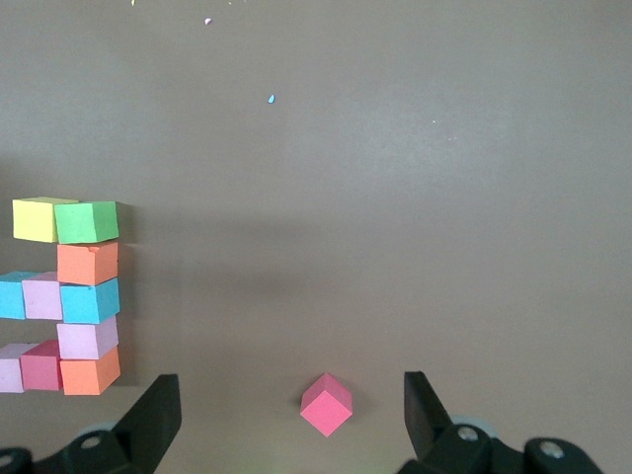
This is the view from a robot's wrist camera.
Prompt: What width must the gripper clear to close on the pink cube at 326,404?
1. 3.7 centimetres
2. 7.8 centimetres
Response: 2.

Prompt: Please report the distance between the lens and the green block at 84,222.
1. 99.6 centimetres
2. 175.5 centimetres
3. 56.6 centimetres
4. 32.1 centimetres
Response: 3.

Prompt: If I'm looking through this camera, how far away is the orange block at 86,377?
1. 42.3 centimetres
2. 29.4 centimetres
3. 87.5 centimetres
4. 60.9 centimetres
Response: 4.

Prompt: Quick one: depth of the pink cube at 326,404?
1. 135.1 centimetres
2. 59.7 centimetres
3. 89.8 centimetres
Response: 2.

